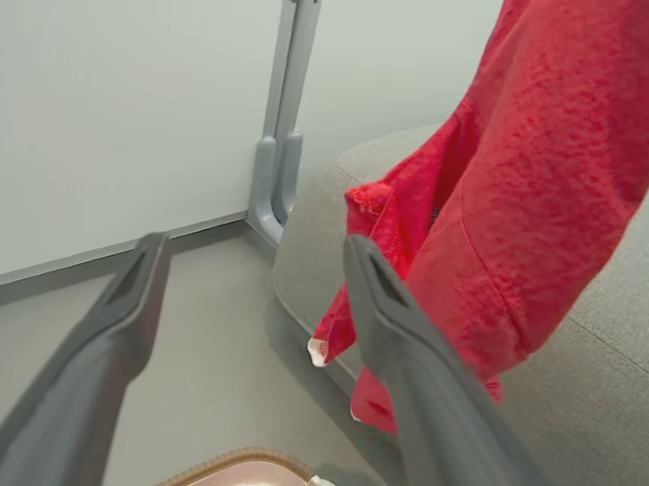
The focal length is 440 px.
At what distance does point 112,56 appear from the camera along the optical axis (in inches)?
21.80

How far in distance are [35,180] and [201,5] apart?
35.1cm

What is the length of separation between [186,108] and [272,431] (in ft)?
1.701

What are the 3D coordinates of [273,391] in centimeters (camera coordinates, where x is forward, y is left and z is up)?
(67.1, 7.9, -23.4)

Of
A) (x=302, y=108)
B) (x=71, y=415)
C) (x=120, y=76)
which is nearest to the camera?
(x=71, y=415)

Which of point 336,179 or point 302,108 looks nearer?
point 336,179

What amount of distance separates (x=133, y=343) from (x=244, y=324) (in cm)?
70.9

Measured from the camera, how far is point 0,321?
0.626m

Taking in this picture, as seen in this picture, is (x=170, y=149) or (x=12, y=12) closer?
(x=12, y=12)

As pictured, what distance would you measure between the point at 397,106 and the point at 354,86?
17.1 centimetres

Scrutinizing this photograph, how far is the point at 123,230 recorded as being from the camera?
709 millimetres

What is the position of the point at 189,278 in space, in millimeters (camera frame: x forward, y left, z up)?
(834, 268, -71)

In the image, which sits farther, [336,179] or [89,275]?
[89,275]

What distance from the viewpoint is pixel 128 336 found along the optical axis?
8.0 centimetres

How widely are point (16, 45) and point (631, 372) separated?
2.334ft

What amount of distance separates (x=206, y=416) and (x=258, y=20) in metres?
0.621

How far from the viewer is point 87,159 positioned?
1.969 ft

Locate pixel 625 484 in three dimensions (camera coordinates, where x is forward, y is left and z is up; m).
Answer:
(0.370, -0.239, -0.194)

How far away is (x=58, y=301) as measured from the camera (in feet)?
2.277

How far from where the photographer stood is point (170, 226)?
76.3cm

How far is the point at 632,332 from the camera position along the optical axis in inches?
15.57

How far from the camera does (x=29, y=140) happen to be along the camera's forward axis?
528 millimetres

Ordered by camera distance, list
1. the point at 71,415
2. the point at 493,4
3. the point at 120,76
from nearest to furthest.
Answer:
the point at 71,415
the point at 120,76
the point at 493,4
